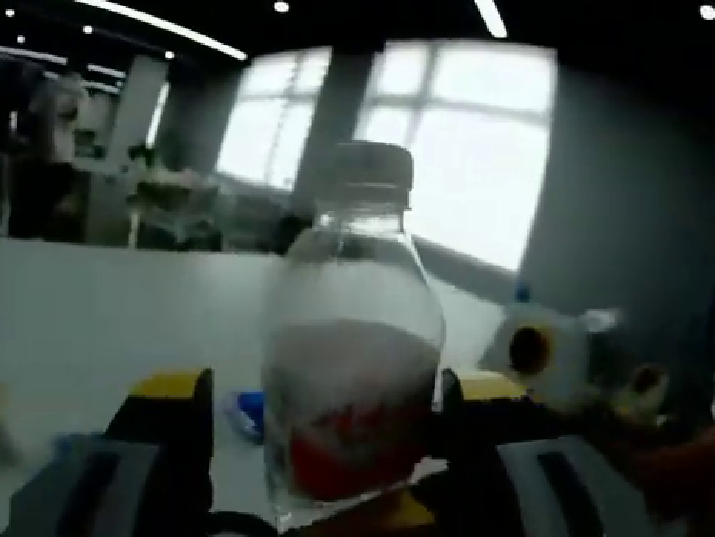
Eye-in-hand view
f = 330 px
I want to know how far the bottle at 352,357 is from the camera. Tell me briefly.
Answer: Close to 0.3 ft.
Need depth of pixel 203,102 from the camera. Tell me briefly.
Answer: 14.4 ft, roughly.
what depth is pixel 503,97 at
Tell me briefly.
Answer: Roughly 6.7 ft.
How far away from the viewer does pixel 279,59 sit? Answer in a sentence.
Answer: Its depth is about 11.3 ft.
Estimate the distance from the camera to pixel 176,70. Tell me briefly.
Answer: 14.2 ft, roughly.
